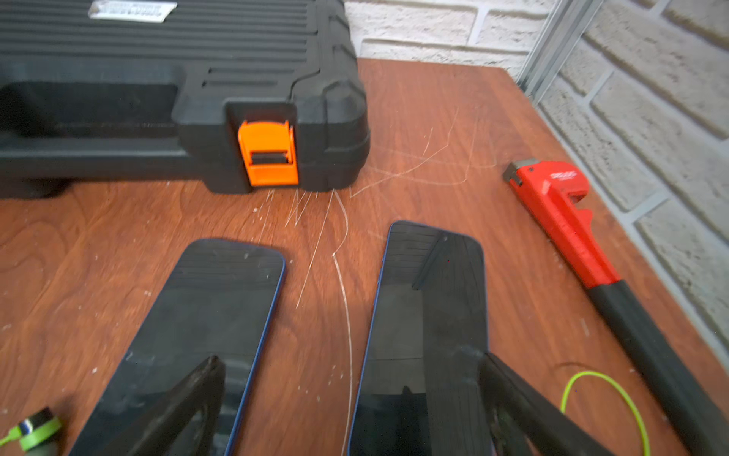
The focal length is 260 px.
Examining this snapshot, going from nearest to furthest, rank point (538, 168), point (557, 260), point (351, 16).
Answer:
point (557, 260) < point (538, 168) < point (351, 16)

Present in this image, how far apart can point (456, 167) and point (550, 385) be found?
6.82 inches

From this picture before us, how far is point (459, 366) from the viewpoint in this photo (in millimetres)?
143

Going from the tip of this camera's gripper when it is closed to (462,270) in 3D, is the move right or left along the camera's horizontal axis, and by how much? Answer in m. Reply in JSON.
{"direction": "right", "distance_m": 0.076}

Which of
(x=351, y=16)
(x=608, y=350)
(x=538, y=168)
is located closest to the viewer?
(x=608, y=350)

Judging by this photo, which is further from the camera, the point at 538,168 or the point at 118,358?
the point at 538,168

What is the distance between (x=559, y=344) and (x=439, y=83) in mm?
313

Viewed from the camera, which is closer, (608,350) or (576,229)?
(608,350)

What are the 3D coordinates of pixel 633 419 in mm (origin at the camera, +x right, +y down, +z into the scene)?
(155, 100, 140)

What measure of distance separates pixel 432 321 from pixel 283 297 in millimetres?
94

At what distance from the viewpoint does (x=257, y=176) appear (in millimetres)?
184

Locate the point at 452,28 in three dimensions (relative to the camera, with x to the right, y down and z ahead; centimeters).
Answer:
(14.6, -26.4, 37.0)

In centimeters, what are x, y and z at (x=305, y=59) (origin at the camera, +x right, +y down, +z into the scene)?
(-3.4, -11.2, 18.7)

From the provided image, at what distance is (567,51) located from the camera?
354 millimetres

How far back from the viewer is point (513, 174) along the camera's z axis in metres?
0.24

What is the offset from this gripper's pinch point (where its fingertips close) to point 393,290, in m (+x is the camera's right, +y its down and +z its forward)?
(0.026, -0.011, 0.069)

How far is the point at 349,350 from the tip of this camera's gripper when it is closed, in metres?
0.06

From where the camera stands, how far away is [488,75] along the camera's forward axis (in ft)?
1.23

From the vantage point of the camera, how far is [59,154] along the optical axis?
158 millimetres

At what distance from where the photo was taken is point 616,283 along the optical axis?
17.6 centimetres

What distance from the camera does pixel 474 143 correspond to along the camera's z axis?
10.86 inches

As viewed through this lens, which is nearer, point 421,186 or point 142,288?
point 142,288

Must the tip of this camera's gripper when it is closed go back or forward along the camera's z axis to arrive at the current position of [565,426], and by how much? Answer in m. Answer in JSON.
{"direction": "back", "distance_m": 0.033}

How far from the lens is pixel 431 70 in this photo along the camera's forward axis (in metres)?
0.37

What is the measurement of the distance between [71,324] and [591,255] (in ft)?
1.13

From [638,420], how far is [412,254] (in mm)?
146

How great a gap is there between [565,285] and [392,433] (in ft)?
0.52
